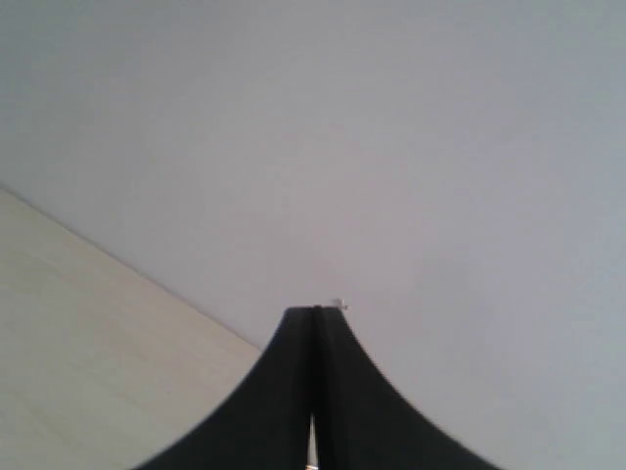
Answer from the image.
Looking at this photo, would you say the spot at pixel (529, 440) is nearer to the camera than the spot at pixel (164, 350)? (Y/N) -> N
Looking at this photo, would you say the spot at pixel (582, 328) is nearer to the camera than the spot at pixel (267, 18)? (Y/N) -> N
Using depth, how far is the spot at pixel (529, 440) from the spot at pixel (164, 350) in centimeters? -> 54
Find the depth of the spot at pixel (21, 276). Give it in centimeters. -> 51
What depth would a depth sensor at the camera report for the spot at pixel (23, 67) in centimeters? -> 59
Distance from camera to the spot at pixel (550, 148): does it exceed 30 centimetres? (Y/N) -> Y
